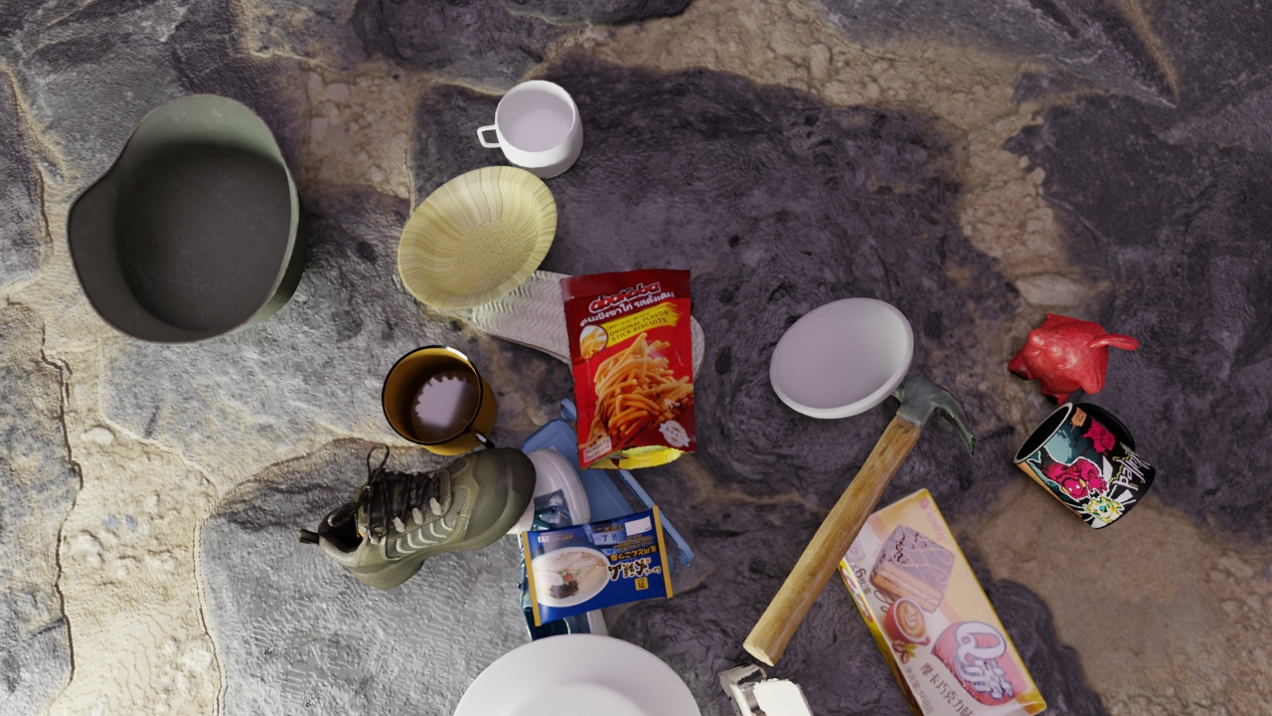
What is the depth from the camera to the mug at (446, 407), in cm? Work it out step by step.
Edge pixels: (381, 400), (496, 400)
Real size across the line of sight ≈ 11.9 cm
Apparent size = 496 − 381 = 115 px
Focal length ≈ 910 px
Depth = focal length × real size ÷ apparent size = 910 × 11.9 ÷ 115 = 94.2 cm
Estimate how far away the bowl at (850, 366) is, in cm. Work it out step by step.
Edge pixels: (771, 358), (913, 358)
Real size across the line of sight ≈ 14.5 cm
Apparent size = 913 − 771 = 142 px
Depth = focal length × real size ÷ apparent size = 910 × 14.5 ÷ 142 = 92.9 cm
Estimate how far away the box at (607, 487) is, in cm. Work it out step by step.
Edge pixels: (545, 424), (687, 565)
Real size across the line of sight ≈ 20.3 cm
Apparent size = √((687 − 545)² + (565 − 424)²) = 200 px
Depth = focal length × real size ÷ apparent size = 910 × 20.3 ÷ 200 = 92.4 cm
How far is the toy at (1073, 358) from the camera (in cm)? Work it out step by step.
Edge pixels: (1029, 332), (1104, 383)
Real size across the line of sight ≈ 9.1 cm
Apparent size = √((1104 − 1029)² + (383 − 332)²) = 91 px
Depth = focal length × real size ÷ apparent size = 910 × 9.1 ÷ 91 = 91.0 cm
